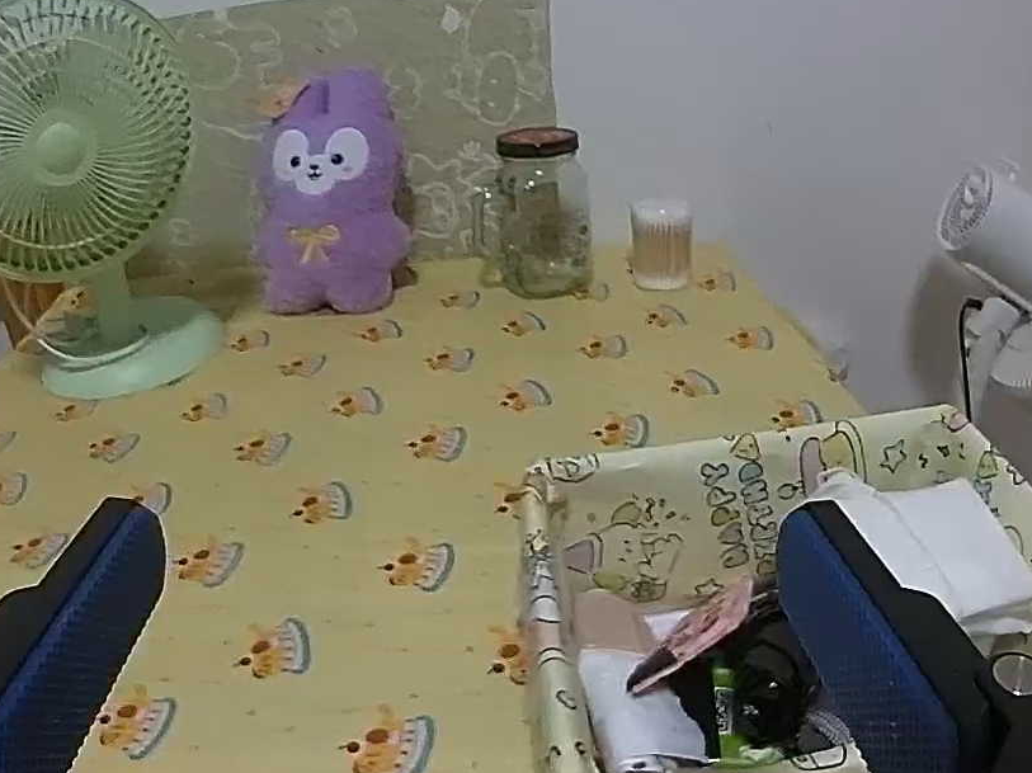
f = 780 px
Q: Quick check: width of the purple plush toy at 335,237?
(A) 180mm (B) 121mm (C) 81mm
A: B
Q: How far does the purple plush toy at 335,237 extend at its longest?
(A) 410mm (B) 67mm (C) 224mm (D) 122mm
A: C
